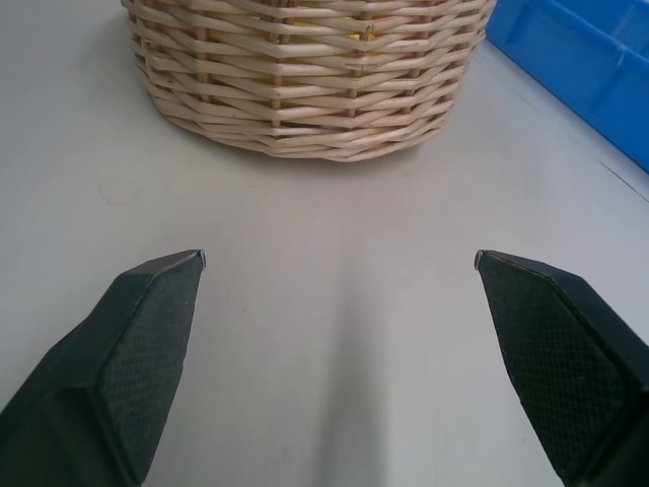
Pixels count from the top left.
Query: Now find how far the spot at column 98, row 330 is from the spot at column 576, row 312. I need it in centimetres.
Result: about 7.8 centimetres
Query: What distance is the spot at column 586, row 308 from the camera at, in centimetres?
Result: about 6.6 centimetres
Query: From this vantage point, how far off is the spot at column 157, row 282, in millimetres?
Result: about 74 millimetres
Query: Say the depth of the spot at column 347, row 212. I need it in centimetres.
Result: about 20.0 centimetres
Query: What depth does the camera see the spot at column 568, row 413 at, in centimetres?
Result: about 6.6 centimetres
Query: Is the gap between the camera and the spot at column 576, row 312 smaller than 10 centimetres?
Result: yes
